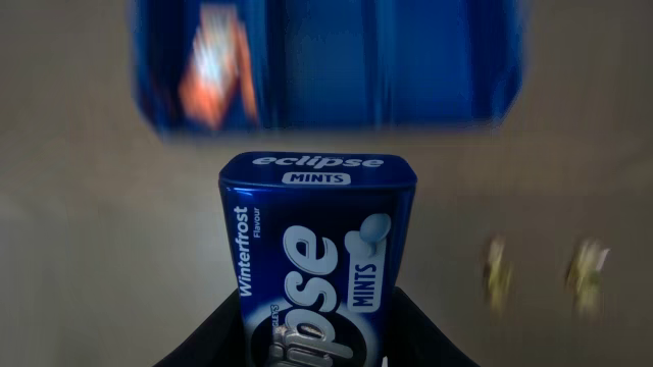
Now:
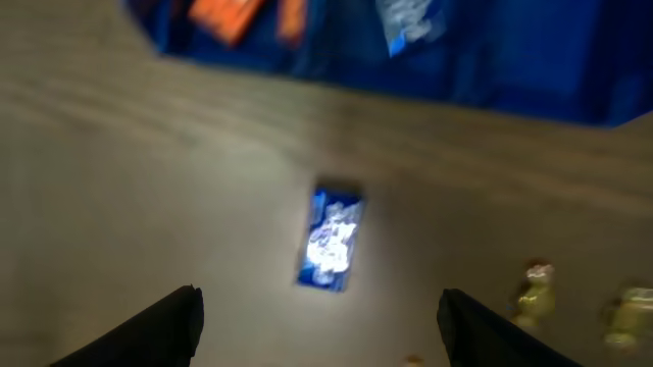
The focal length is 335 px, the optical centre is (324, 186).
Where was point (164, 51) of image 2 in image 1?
[163, 125]
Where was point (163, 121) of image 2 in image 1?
[168, 181]
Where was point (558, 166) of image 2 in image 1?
[484, 157]
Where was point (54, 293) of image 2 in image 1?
[87, 345]
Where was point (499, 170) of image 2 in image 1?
[438, 169]
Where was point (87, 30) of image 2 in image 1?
[108, 126]
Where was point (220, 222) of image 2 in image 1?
[221, 255]
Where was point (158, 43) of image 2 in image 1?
[158, 120]
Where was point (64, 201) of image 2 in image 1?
[94, 260]
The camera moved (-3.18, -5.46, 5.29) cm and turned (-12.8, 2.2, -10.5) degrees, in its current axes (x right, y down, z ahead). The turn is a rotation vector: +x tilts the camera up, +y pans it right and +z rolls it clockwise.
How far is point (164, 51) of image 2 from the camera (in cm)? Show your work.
In image 1: (163, 125)
Lens distortion: small
Without the rotation = (163, 125) rotated by (12.8, -2.2, 10.5) degrees = (156, 8)
Disparity in y = 8 - 51 = -43 px
Pixels from centre = 8 - 186 = -178 px
Depth = (focal length * move down - pixels from centre * move ahead) / disparity = (335 * (-5.46) - (-178) * 5.29) / (-43) = (-1829.1 - (-941.62)) / (-43) = -887.48 / (-43) = 20.6 cm
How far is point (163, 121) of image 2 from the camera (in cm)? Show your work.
In image 1: (168, 181)
Lens distortion: small
Without the rotation = (168, 181) rotated by (12.8, -2.2, 10.5) degrees = (156, 72)
Disparity in y = 72 - 121 = -49 px
Pixels from centre = 72 - 186 = -114 px
Depth = (focal length * move down - pixels from centre * move ahead) / disparity = (335 * (-5.46) - (-114) * 5.29) / (-49) = (-1829.1 - (-603.06)) / (-49) = -1226.04 / (-49) = 25.0 cm
